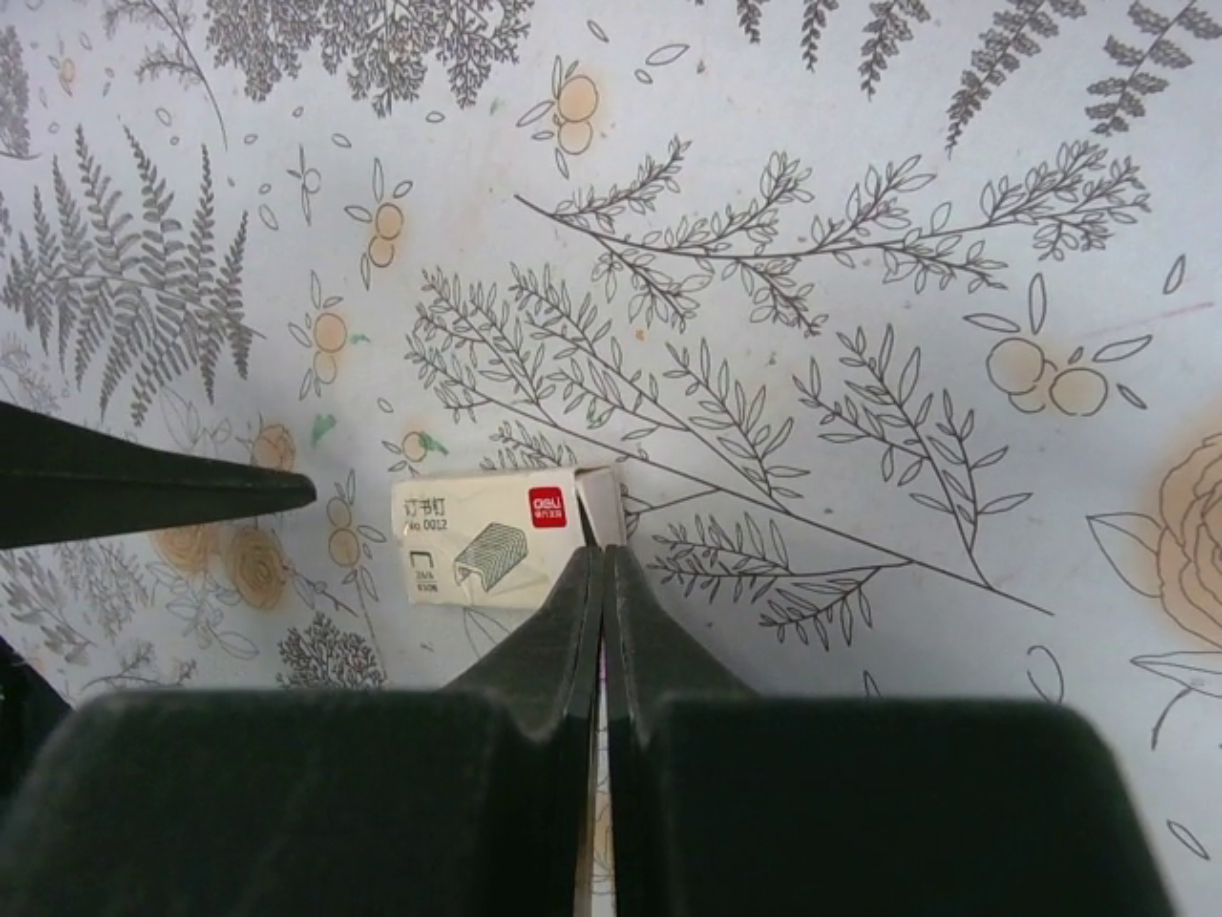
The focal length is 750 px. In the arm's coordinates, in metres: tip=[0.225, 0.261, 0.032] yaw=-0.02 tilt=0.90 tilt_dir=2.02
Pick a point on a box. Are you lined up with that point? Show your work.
Box: at (489, 539)
Going straight down, the gripper lands at: (649, 545)
Error right in the picture ≈ -0.029 m
Error up in the picture ≈ 0.001 m
Picture right, in the arm's axes = (cos(yaw), sin(yaw)) = (cos(-0.02), sin(-0.02)) = (1.000, -0.020)
Picture up, in the arm's axes = (-sin(yaw), cos(yaw)) = (0.020, 1.000)
Move = error right · picture right + error up · picture up = -0.029 · (1.000, -0.020) + 0.001 · (0.020, 1.000) = (-0.029, 0.002) m
Target = tip + move = (0.225, 0.261) + (-0.029, 0.002) = (0.196, 0.263) m
Distance to move = √((-0.029)² + 0.002²) = 0.029 m
Lined up (within 0.02 m)? 0.029 ≥ 0.02, so no
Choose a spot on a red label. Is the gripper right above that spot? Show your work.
Red label: at (545, 497)
Going straight down, the gripper lands at: (649, 545)
Error right in the picture ≈ -0.014 m
Error up in the picture ≈ 0.012 m
Picture right, in the arm's axes = (cos(yaw), sin(yaw)) = (cos(-0.02), sin(-0.02)) = (1.000, -0.020)
Picture up, in the arm's axes = (-sin(yaw), cos(yaw)) = (0.020, 1.000)
Move = error right · picture right + error up · picture up = -0.014 · (1.000, -0.020) + 0.012 · (0.020, 1.000) = (-0.014, 0.012) m
Target = tip + move = (0.225, 0.261) + (-0.014, 0.012) = (0.211, 0.273) m
Distance to move = √((-0.014)² + 0.012²) = 0.018 m
Lined up (within 0.02 m)? 0.018 < 0.02, so yes
